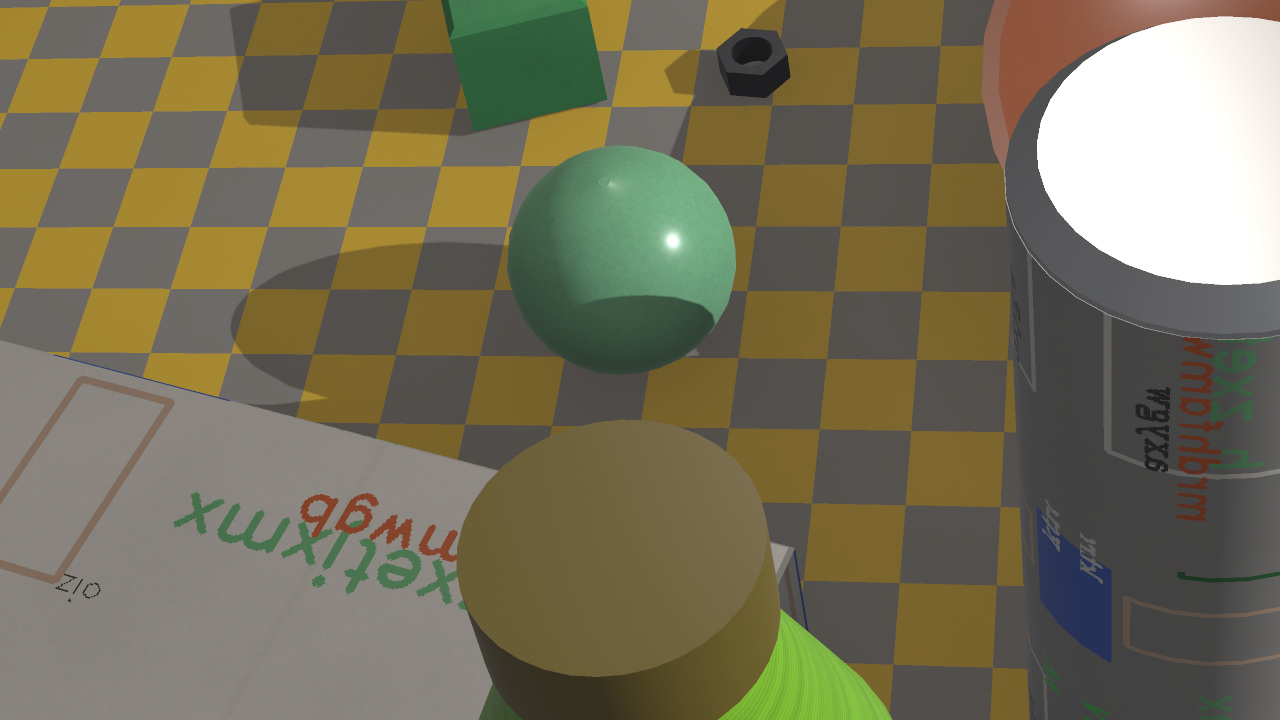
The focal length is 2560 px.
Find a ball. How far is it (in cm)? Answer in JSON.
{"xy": [621, 260], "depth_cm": 44.4}
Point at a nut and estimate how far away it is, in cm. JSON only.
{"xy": [751, 51], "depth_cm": 52.1}
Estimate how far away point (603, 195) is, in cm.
44.8
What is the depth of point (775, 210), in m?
0.50
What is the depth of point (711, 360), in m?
0.47
